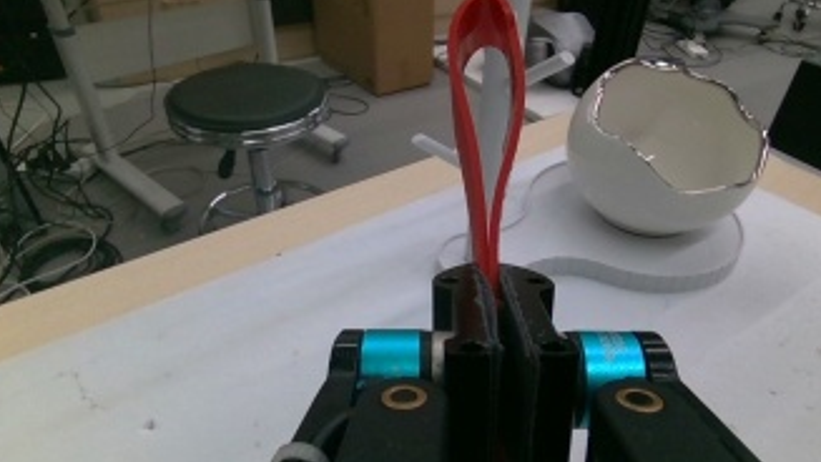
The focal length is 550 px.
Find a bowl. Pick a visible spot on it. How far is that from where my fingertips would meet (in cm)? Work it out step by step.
Where the fingertips would meet: pixel (481, 322), depth ≈ 11.4 cm
Bowl: pixel (666, 134), depth ≈ 43.1 cm
Ahead = object depth − fingertip depth = 43.1 − 11.4 = 31.7 cm
Right of the fingertips ≈ 17.4 cm
Down from the fingertips ≈ -12.8 cm
Total distance = √(ahead² + right² + down²) = √(31.7² + 17.4² + (-12.8)²) = 38.4 cm
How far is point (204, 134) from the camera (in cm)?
100.7
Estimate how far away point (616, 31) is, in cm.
189.7
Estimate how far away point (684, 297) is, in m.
0.375
